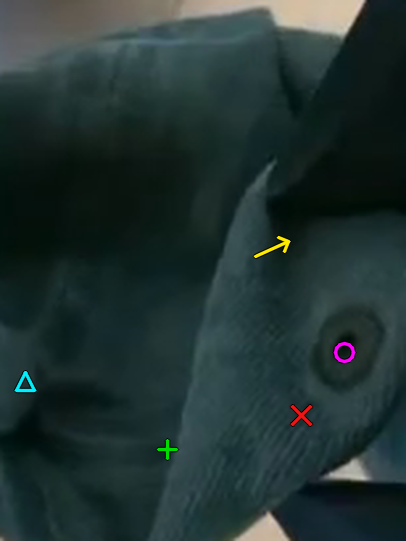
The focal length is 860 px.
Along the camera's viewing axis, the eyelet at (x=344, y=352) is 10 cm out.
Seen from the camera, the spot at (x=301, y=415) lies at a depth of 9 cm.
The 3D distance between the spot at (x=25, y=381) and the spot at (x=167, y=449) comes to 2 cm.
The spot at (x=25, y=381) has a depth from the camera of 10 cm.
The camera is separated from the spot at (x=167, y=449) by 10 cm.
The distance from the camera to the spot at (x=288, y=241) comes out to 10 cm.
